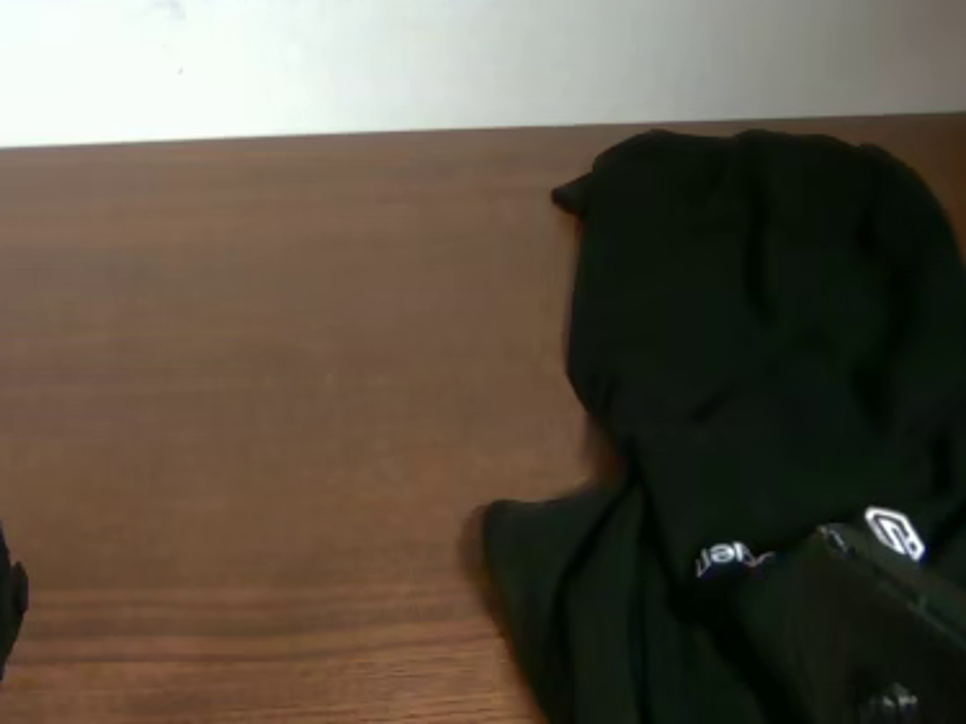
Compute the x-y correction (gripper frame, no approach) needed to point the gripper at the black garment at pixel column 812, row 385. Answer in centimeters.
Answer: right 17.3, down 12.5
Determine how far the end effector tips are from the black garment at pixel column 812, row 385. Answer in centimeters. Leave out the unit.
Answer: 31.3
